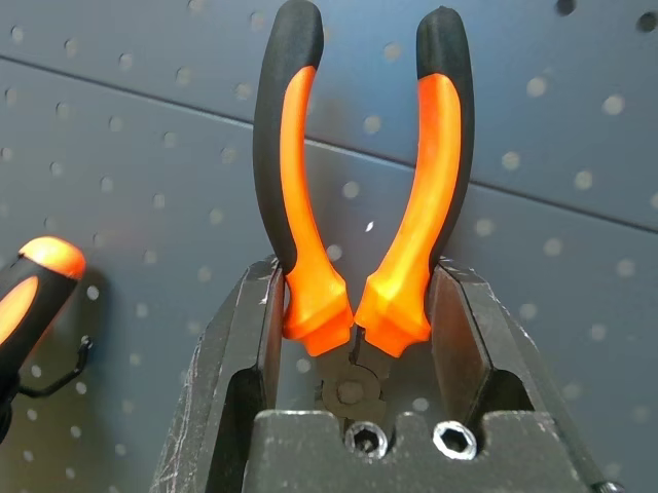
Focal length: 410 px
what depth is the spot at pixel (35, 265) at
6 in

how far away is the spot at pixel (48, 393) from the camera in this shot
7 in

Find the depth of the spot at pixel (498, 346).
4 in

